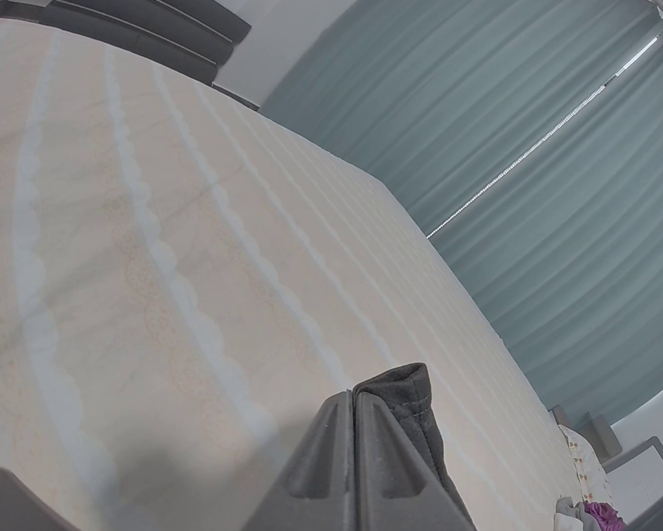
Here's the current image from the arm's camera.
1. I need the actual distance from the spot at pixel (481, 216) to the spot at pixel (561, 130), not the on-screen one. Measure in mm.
662
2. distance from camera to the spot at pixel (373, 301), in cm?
30.1
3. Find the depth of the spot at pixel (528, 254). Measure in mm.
1092
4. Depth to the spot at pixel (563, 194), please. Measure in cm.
96.1
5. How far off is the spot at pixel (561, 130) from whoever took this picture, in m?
0.913
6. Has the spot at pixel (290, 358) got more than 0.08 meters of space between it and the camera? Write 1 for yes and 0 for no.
1
